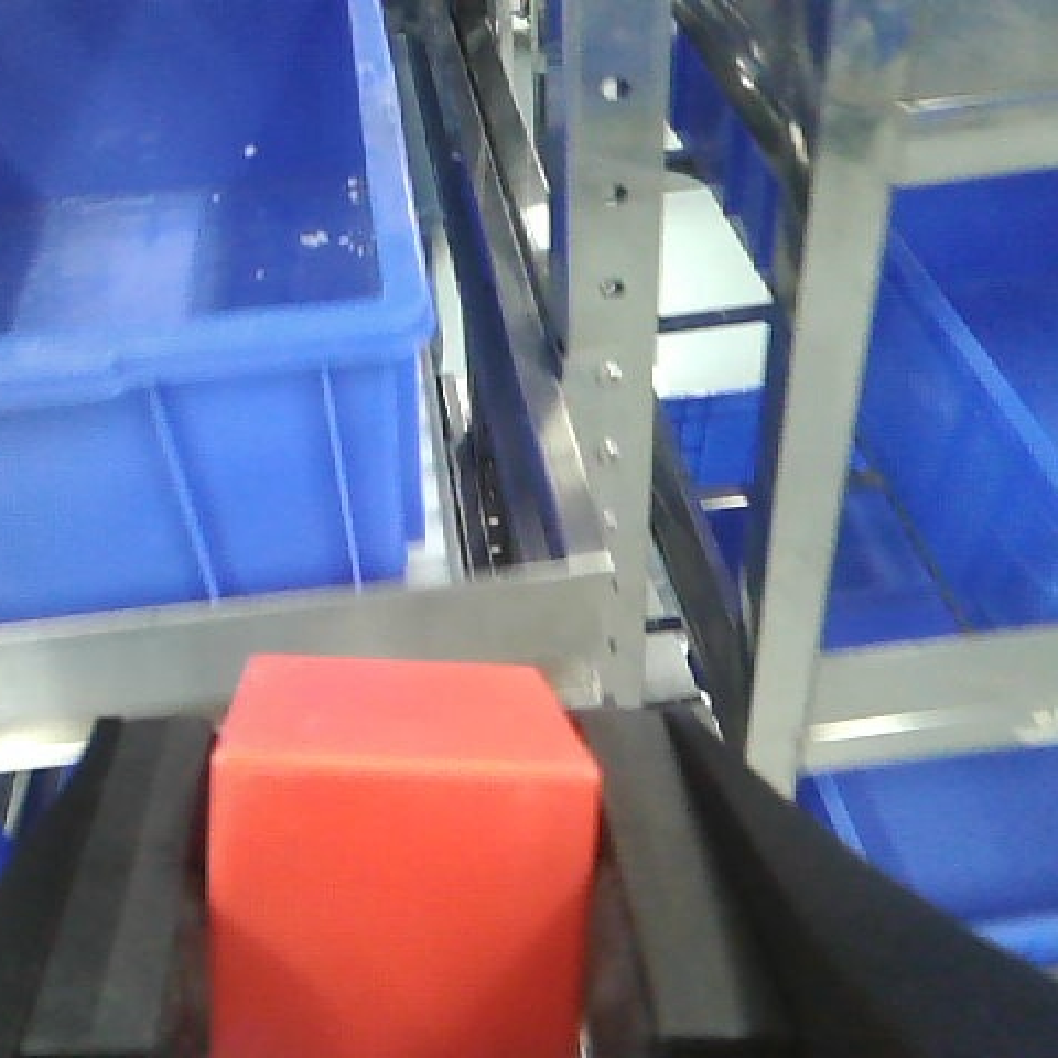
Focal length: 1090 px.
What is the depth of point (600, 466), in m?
0.666
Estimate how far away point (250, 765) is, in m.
0.091
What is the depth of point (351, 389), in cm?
44.9
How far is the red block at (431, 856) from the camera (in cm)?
9.6
